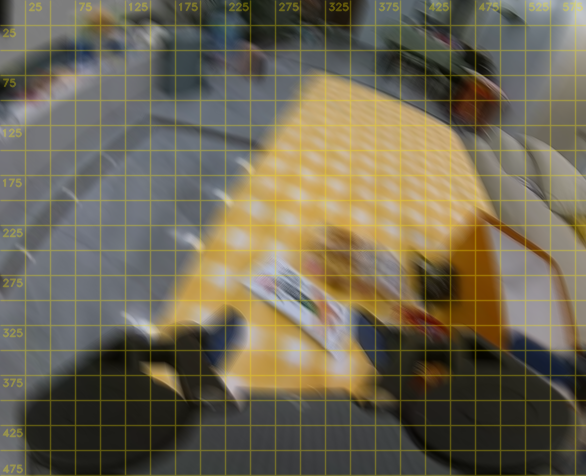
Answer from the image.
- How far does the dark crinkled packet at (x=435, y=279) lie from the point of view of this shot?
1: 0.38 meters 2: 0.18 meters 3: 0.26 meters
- 1
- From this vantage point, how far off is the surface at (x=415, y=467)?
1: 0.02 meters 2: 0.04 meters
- 2
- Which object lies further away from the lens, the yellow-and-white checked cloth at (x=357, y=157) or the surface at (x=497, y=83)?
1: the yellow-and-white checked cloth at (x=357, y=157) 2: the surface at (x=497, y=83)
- 2
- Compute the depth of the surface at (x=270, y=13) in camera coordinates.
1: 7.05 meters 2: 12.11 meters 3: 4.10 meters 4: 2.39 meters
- 4
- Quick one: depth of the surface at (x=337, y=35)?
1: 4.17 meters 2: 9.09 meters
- 1
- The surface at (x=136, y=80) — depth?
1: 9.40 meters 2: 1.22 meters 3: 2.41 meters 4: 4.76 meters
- 2
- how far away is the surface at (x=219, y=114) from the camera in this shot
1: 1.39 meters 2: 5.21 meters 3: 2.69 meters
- 1
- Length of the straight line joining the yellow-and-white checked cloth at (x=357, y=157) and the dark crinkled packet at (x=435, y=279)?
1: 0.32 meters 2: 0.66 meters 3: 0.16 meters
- 1
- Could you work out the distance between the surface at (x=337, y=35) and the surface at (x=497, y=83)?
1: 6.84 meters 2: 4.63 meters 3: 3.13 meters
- 3
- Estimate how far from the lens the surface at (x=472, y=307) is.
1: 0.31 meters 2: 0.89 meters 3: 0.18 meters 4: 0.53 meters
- 1
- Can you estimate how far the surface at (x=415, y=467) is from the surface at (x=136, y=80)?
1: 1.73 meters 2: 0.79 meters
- 1
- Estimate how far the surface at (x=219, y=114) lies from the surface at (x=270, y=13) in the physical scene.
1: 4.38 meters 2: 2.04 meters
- 2
